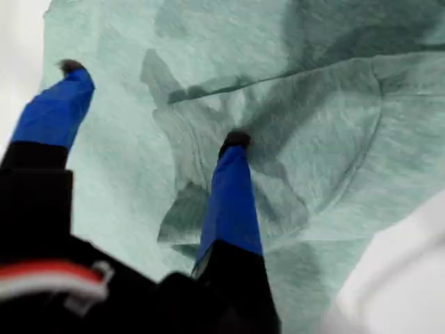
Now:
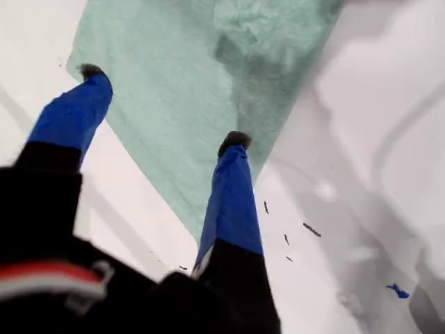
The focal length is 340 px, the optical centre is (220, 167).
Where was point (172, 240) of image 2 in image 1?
out of view
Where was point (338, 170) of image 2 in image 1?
out of view
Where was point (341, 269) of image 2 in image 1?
out of view
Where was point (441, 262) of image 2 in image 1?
out of view
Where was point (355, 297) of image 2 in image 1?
out of view
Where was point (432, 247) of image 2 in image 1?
out of view
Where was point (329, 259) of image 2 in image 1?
out of view
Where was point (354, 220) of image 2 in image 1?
out of view
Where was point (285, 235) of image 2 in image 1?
out of view
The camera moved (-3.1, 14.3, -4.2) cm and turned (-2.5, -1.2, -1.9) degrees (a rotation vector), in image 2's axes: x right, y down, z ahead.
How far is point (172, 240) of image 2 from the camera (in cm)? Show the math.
Same point in image 1: out of view, so can't triangulate
Depth by eye ≈ 35.7 cm
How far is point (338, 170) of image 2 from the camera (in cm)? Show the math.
Same point in image 1: out of view, so can't triangulate
Depth by eye ≈ 24.2 cm
